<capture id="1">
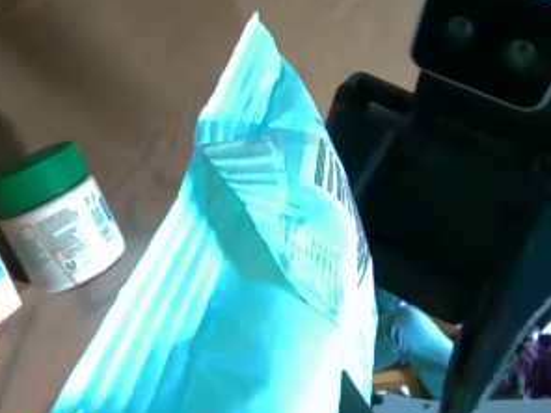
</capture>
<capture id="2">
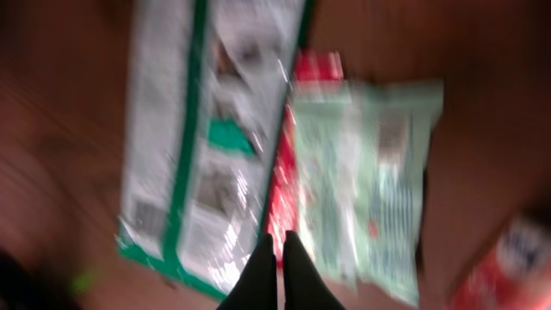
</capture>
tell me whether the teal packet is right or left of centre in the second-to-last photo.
left
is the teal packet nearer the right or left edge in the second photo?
right
